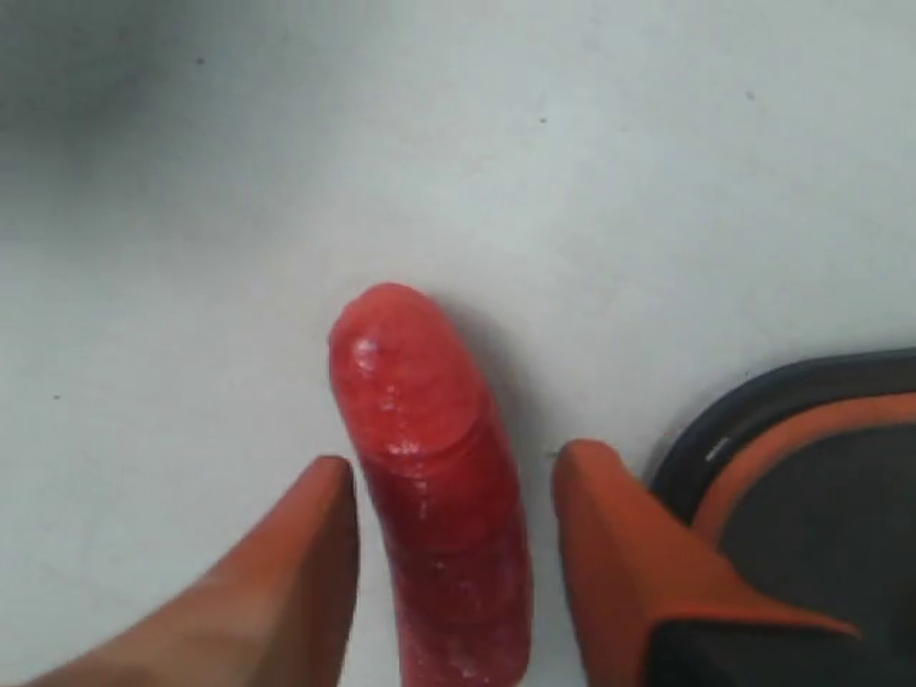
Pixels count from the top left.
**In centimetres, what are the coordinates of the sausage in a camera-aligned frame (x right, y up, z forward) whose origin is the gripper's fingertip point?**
(-1.0, 2.1, -0.1)

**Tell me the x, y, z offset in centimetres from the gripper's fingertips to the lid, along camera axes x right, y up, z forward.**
(8.3, -1.6, 4.6)

